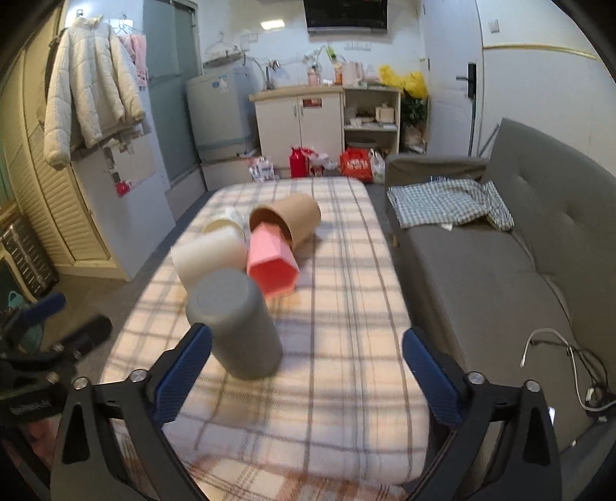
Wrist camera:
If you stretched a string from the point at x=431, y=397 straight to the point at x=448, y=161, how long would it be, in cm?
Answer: 118.6 centimetres
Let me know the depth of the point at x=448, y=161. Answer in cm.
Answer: 92.8 centimetres
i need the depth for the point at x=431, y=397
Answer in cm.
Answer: 7.2 centimetres
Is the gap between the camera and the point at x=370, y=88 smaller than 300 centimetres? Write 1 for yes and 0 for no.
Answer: 1
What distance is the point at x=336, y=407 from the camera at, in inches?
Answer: 7.5 inches
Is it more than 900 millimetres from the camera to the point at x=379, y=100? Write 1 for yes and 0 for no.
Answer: 1
